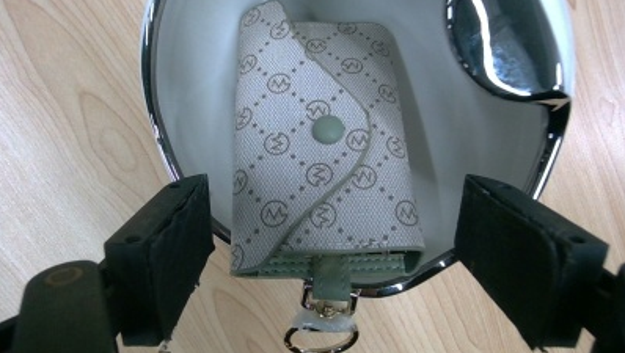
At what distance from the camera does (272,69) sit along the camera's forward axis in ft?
0.347

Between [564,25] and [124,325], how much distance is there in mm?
115

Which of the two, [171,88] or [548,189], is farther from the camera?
[548,189]

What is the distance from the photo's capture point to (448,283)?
0.755 ft

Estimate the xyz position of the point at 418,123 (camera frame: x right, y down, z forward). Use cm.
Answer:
(4.1, -2.1, 13.2)

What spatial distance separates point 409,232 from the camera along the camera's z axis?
88mm

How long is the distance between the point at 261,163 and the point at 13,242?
162 mm

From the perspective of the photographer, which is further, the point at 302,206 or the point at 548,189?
the point at 548,189

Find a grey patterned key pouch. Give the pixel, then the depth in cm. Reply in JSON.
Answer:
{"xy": [327, 141], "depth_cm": 9.4}

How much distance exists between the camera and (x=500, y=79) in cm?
8.0

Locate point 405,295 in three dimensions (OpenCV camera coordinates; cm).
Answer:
(6.1, 7.8, 22.5)

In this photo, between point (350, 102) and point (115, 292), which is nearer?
point (115, 292)

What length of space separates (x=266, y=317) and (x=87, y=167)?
130mm

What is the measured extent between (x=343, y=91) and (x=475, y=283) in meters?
0.195

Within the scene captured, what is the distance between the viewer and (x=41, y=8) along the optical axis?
155 mm

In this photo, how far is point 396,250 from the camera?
8.8 centimetres

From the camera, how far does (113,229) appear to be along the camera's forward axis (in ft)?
0.588

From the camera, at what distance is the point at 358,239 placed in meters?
0.087
